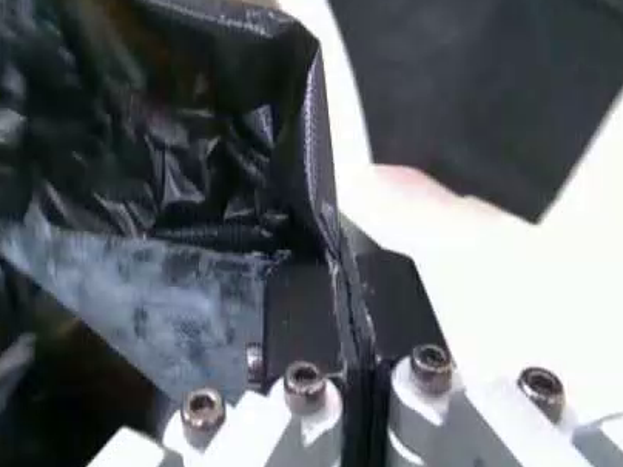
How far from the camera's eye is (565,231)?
432 mm

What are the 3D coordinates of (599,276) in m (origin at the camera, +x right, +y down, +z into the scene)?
(0.240, 0.027, 0.433)

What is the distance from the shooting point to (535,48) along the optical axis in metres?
0.341

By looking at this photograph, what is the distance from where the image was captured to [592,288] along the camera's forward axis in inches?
17.41

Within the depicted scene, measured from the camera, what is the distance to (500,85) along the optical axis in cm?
35.7

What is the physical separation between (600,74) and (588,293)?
16.7cm

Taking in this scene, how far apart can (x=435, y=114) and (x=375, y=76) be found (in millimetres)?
52

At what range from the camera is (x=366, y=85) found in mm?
348

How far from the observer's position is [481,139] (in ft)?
1.243

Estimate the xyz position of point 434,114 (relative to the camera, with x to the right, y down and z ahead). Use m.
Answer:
(0.086, -0.063, 0.363)

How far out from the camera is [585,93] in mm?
346

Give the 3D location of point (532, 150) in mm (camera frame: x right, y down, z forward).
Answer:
(160, -46, 375)

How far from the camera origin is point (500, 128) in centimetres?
37.4

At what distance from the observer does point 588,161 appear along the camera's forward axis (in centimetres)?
39.6
